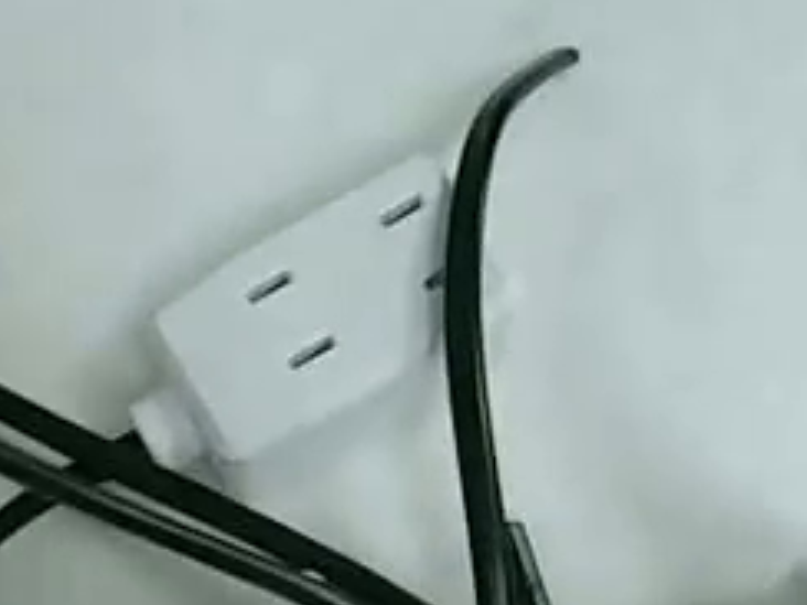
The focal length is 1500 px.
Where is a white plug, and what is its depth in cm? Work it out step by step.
Pixel: (322, 319)
Edge pixels: (137, 423), (441, 250)
Span in the image = sqrt((441 - 137)^2 + (423 - 250)^2) = 350 px
True span: about 5.0 cm
Depth = focal length * true span / span in the image = 1500 * 5.0 / 350 = 21.4 cm
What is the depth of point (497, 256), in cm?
23.4
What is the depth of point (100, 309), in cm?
23.4
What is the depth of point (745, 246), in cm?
23.3
